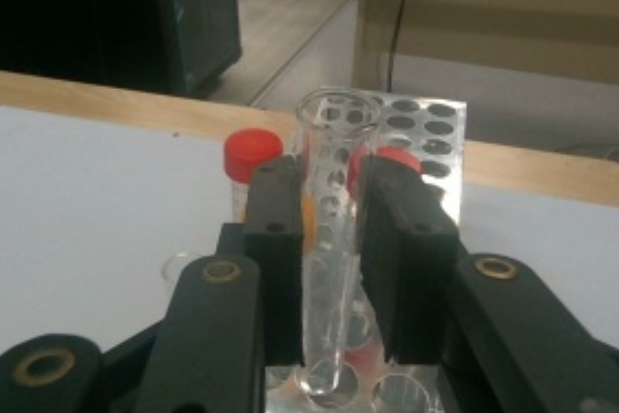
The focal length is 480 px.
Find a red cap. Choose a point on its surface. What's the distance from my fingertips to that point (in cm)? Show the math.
Where the fingertips would meet: pixel (333, 231), depth ~ 11.2 cm
Red cap: pixel (253, 144), depth ~ 16.8 cm
Ahead = object depth - fingertip depth = 16.8 - 11.2 = 5.6 cm
Right of the fingertips ~ -2.4 cm
Down from the fingertips ~ -2.7 cm
Straight-line distance = sqrt(ahead**2 + right**2 + down**2) = sqrt(5.6**2 + (-2.4)**2 + (-2.7)**2) = 6.7 cm
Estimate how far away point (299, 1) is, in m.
3.033
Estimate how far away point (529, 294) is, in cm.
7.0
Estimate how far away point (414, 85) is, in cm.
206.0
